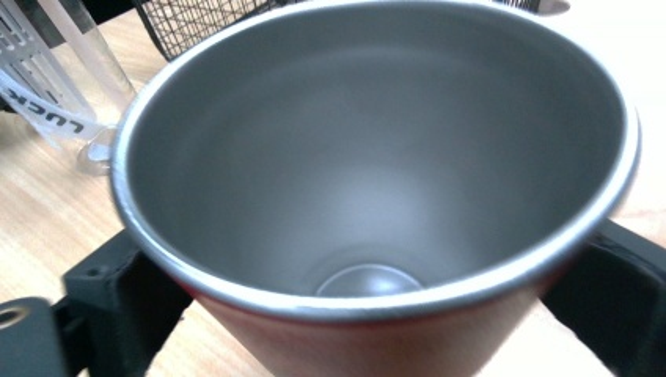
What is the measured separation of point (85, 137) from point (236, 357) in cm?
19.4

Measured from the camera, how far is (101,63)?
9.05 inches

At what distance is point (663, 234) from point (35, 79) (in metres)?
0.371

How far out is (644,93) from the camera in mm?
247

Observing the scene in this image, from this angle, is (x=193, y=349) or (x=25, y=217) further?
(x=25, y=217)

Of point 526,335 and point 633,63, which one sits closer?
point 526,335

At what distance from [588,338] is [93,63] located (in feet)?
0.942

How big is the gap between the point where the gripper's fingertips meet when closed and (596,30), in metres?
0.347

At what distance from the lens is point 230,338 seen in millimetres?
165

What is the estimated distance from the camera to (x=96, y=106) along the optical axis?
238 millimetres

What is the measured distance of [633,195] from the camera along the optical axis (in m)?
0.191

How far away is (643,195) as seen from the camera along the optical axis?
190 mm

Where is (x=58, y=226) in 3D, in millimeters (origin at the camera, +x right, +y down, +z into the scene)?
(-189, 27, 234)

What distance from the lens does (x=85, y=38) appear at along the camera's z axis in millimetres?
218

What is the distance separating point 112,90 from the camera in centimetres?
24.0

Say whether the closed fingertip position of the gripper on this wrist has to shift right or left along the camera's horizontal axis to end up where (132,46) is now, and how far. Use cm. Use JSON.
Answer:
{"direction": "left", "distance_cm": 26.2}

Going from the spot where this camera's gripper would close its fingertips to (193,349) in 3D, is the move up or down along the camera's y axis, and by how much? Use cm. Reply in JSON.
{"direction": "down", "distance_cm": 7.2}

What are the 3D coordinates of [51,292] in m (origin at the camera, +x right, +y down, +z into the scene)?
(-0.165, 0.061, 0.198)

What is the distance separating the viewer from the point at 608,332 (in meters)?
0.066

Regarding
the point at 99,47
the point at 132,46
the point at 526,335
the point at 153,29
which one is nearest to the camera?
the point at 526,335

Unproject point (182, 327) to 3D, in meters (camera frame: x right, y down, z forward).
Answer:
(-0.076, 0.071, 0.172)

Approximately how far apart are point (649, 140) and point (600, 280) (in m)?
0.218

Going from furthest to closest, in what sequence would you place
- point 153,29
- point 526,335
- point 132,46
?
point 132,46
point 153,29
point 526,335

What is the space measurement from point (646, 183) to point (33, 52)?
37.2cm

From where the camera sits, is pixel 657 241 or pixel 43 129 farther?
pixel 43 129

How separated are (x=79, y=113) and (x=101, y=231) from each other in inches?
3.32

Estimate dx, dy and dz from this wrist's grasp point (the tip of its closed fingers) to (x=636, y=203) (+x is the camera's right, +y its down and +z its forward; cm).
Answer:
(16.0, 0.2, 7.5)
